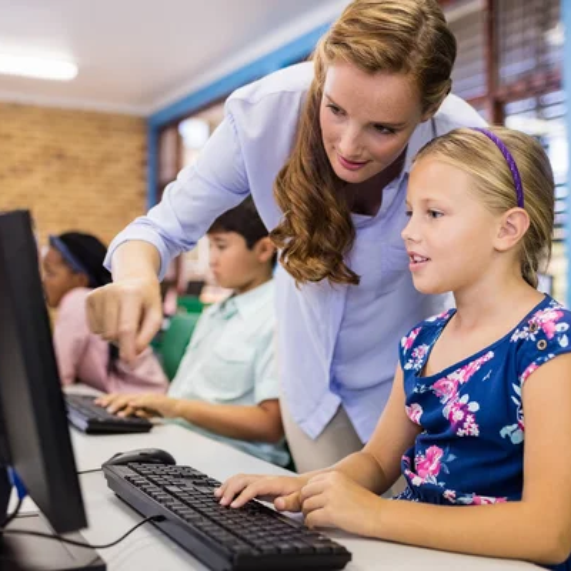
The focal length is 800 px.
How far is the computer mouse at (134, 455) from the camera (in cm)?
121.4
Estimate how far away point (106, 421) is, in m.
1.684
